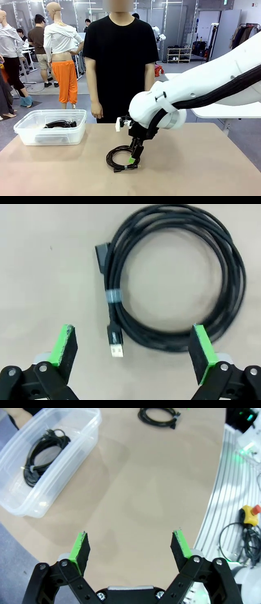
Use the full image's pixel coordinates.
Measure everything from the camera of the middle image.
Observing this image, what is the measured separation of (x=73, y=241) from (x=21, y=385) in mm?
159

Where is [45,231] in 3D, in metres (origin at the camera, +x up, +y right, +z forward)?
(0.079, -0.096, 0.203)

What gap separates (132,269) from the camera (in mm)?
207

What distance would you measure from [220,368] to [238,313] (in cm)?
13.7

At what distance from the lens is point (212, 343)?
215 millimetres

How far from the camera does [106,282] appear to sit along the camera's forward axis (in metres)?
0.196

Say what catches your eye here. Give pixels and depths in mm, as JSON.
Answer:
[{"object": "coil", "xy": [175, 278], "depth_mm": 207}]

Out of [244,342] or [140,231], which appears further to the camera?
[244,342]

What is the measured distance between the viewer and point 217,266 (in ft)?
0.668

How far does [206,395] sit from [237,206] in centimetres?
21.0

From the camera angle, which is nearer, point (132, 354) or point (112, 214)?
point (112, 214)

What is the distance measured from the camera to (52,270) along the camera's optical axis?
20.9cm

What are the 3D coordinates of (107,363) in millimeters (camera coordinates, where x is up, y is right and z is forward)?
(-70, -26, 222)

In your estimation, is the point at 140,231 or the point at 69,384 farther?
the point at 69,384

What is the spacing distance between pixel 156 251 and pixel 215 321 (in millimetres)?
99

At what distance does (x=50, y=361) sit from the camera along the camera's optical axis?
100 mm

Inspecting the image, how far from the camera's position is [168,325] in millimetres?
214

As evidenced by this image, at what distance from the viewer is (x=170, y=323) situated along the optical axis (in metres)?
0.214
